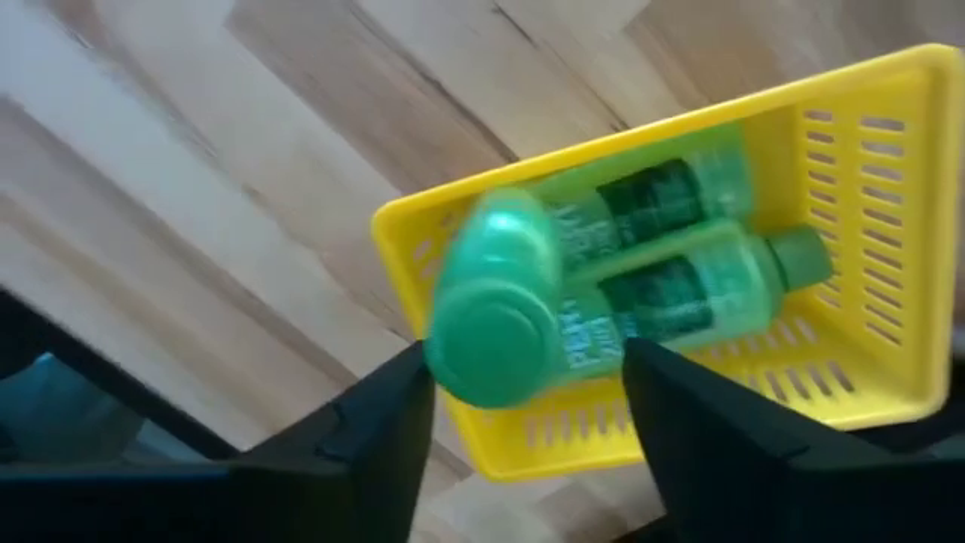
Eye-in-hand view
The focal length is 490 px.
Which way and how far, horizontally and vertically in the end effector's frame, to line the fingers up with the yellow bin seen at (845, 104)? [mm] Right: 93 millimetres, up: 51 millimetres.
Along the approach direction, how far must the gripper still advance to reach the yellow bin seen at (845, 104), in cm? 5.4 centimetres.
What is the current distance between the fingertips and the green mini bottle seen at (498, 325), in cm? 2.6 centimetres.
